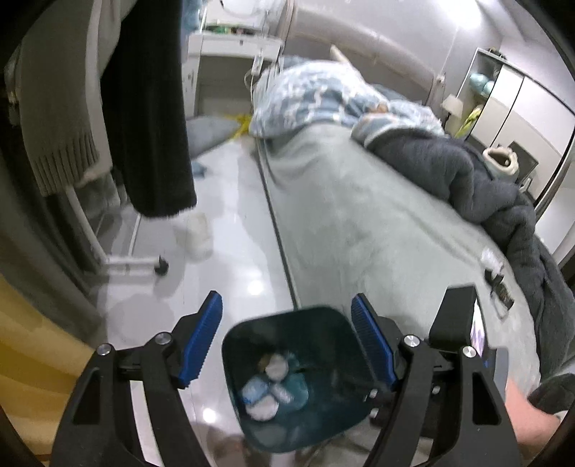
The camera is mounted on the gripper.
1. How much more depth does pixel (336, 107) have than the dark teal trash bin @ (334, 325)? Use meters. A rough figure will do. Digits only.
0.22
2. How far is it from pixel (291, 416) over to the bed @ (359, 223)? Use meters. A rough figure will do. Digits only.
0.49
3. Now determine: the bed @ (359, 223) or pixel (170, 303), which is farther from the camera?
pixel (170, 303)
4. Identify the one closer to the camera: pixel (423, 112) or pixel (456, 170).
pixel (456, 170)
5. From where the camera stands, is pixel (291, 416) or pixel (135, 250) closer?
pixel (291, 416)
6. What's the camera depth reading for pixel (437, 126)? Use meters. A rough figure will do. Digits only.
1.32
